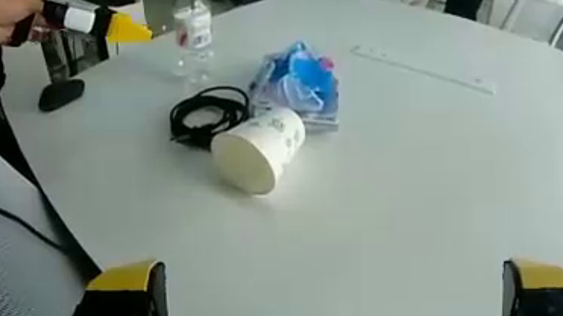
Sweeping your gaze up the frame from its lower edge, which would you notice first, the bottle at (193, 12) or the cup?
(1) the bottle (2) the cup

2

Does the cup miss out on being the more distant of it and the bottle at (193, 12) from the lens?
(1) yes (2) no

1

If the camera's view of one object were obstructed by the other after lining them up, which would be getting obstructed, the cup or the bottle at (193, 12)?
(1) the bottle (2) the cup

1

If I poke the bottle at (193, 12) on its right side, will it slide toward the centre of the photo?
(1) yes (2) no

2

